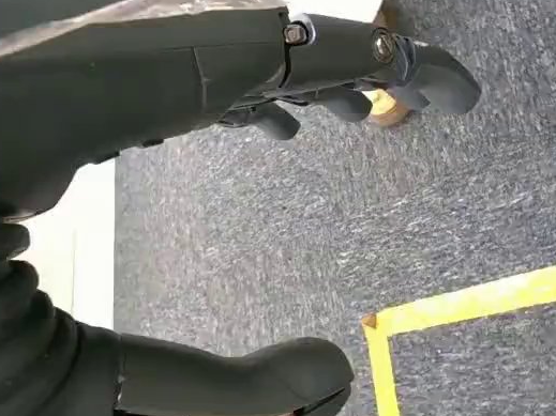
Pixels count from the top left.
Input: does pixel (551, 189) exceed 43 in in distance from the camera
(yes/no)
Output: no
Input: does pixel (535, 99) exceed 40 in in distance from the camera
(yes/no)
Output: no
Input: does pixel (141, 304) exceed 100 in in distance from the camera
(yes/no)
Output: no
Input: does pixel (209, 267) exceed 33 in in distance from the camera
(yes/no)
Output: yes
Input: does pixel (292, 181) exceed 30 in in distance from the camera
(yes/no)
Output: yes
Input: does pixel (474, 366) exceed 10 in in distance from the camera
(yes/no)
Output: yes
